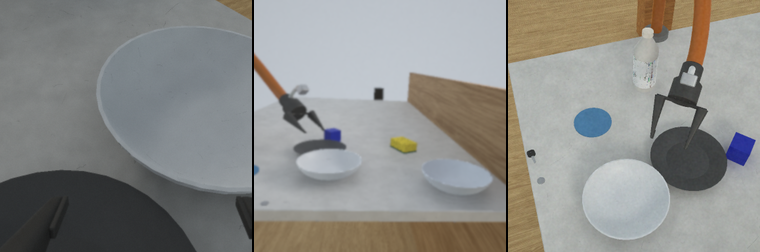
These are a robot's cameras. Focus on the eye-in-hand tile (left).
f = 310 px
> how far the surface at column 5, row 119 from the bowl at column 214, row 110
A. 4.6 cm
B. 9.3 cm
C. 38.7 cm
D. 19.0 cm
D. 19.0 cm
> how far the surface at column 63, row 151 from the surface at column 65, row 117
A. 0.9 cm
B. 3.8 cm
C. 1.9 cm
B. 3.8 cm
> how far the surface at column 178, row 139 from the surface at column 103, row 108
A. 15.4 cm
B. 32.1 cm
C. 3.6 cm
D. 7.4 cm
D. 7.4 cm
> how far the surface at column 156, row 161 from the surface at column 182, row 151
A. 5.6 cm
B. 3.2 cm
B. 3.2 cm
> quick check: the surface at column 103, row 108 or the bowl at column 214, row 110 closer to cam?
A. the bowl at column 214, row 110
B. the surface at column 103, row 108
B. the surface at column 103, row 108
